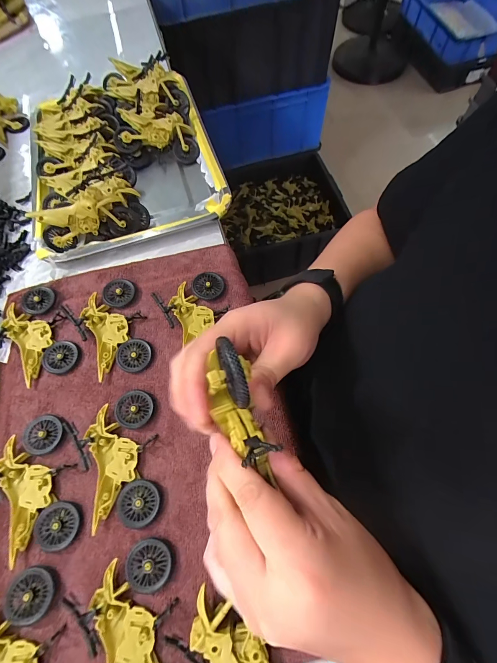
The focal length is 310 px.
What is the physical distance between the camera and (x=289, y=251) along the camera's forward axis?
1144 millimetres

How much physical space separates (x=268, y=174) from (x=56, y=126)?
3.032 feet

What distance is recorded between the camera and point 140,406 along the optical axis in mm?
316

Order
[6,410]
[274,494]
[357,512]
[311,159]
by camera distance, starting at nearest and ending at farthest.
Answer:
[274,494], [357,512], [6,410], [311,159]

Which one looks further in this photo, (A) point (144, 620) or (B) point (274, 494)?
(A) point (144, 620)

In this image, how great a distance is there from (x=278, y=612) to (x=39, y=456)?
0.277m

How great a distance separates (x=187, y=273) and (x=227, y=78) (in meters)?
0.899

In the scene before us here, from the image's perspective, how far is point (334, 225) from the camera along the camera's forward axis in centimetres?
119.2

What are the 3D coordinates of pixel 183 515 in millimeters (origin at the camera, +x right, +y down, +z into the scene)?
(-58, 164, 279)

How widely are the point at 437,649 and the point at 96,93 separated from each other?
0.714 metres

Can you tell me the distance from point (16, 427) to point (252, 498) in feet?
0.964

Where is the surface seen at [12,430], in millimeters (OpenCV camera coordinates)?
(-241, 101, 319)

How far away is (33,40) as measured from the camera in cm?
65.3

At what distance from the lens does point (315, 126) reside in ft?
3.892

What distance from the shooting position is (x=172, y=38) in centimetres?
78.8

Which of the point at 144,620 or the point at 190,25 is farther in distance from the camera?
the point at 190,25

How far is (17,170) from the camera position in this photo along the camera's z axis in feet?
1.599

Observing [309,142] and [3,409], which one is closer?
[3,409]

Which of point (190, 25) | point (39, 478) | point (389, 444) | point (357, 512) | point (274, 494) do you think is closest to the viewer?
point (274, 494)

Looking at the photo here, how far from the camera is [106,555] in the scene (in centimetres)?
27.1

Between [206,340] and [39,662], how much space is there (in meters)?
0.286

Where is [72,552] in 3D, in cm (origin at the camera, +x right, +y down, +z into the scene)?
(-15.4, 19.2, 27.3)

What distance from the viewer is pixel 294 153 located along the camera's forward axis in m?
1.274
